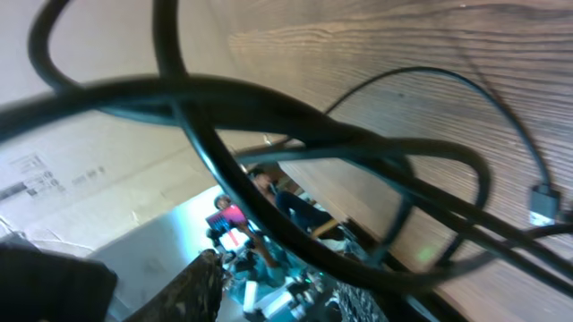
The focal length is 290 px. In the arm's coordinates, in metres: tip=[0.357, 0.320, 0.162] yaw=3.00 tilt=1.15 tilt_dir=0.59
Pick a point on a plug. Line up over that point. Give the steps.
Plug: pixel (543, 201)
Where the gripper would land: right of the picture
Error right in the picture ≈ 0.045 m (as if seen from straight overhead; perspective puts the point's pixel left of the landing spot)
Error up in the picture ≈ -0.082 m
Picture right, in the arm's axes = (cos(yaw), sin(yaw)) = (cos(3.00), sin(3.00)) = (-0.990, 0.141)
Picture up, in the arm's axes = (-sin(yaw), cos(yaw)) = (-0.141, -0.990)
Move = error right × picture right + error up × picture up = 0.045 × (-0.990, 0.141) + (-0.082) × (-0.141, -0.990) = (-0.033, 0.088) m
Goal = tip + move = (0.357, 0.320) + (-0.033, 0.088) = (0.324, 0.408) m
Distance to move = √((-0.033)² + 0.088²) = 0.094 m
Lined up before the move (within 0.02 m)? 0.094 ≥ 0.02, so no
